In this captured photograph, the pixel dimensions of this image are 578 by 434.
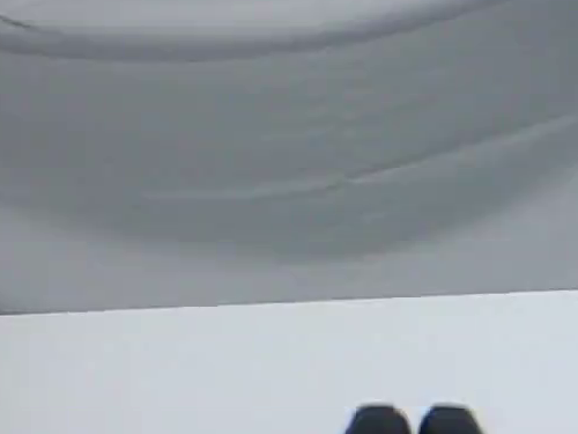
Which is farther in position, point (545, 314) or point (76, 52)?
point (76, 52)

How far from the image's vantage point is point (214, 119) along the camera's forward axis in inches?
47.14

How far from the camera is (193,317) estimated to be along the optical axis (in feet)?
2.358

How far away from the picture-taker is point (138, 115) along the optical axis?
3.919 ft

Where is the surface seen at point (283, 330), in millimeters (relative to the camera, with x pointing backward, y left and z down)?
(-686, 3, 74)

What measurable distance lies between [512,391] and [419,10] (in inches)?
24.61

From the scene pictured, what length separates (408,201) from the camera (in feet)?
4.124

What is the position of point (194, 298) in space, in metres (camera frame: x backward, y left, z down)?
(-1.317, 0.115, 0.100)

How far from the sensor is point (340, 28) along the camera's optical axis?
1.131m

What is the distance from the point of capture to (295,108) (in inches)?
46.79

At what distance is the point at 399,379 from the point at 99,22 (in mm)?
655

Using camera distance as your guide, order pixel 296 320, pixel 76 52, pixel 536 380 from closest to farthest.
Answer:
pixel 536 380, pixel 296 320, pixel 76 52

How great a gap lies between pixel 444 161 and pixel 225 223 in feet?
0.888

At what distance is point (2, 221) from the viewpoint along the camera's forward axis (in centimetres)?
126.2

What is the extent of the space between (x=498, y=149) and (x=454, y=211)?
95 millimetres

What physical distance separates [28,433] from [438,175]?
73.5cm

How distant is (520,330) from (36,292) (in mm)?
786

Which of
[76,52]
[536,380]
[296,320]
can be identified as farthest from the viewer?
[76,52]

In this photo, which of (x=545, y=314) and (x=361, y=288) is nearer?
(x=545, y=314)

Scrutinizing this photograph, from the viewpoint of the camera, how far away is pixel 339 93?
118.0 cm

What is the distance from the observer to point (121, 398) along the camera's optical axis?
624mm

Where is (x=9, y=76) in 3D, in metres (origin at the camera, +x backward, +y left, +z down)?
(-1.177, 0.296, -0.150)

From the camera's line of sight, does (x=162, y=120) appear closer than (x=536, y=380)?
No
